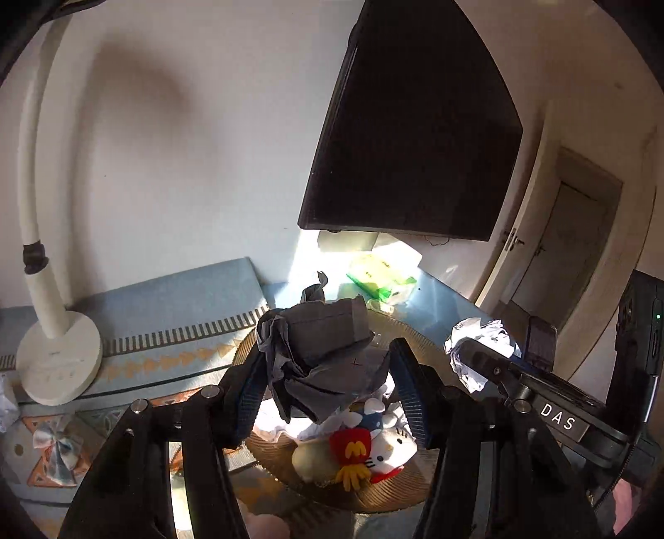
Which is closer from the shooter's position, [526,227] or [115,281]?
[115,281]

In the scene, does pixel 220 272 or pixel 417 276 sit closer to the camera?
pixel 220 272

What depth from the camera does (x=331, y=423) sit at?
0.190 metres

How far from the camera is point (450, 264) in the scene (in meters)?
1.088

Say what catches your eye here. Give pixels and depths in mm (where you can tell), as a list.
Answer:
- round woven tray [385, 493]
- patterned blue mat [174, 314]: 325 mm
- crumpled grey paper wad [319, 353]: 99 mm
- white desk lamp [57, 356]

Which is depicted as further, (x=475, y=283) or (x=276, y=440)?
(x=475, y=283)

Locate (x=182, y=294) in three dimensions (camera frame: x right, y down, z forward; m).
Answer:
(-0.225, 0.028, 0.344)

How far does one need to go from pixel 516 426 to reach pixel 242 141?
15.59 inches

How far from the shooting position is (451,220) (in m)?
0.600

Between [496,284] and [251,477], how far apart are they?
1.974 metres

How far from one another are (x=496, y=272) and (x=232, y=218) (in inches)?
67.82

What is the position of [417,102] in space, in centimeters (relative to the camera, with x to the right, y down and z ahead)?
(14.2, -27.9, 32.1)

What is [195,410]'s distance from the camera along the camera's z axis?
0.064 metres

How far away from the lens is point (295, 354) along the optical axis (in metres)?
0.101

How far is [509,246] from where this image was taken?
138.8 cm

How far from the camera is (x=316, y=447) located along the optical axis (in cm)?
18.5

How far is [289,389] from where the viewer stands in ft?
0.324

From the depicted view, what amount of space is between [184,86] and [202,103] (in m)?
0.038
